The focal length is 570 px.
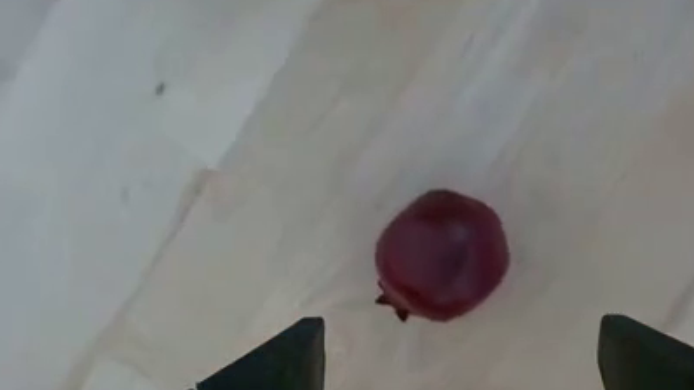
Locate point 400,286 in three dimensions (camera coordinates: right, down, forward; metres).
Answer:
(0.020, 0.033, 0.202)

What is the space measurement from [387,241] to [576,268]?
8.3 cm

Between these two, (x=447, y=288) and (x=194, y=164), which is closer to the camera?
(x=447, y=288)

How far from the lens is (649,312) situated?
0.221 metres

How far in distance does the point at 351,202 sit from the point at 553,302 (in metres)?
0.095

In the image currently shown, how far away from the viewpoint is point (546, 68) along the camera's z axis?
0.742 ft

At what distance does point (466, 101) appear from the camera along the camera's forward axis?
23.1 cm

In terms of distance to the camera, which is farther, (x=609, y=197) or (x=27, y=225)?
(x=27, y=225)

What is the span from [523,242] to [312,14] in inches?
5.05

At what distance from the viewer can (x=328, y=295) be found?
0.791ft

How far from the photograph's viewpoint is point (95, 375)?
10.14 inches

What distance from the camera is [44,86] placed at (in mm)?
258

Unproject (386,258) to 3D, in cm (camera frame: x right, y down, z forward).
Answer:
(1.5, 2.4, 20.7)

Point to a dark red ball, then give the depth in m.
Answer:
[440, 253], 0.193 m

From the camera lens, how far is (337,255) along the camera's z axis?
0.240m

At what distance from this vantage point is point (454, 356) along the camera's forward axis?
233 mm

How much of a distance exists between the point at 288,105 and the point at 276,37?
0.092ft
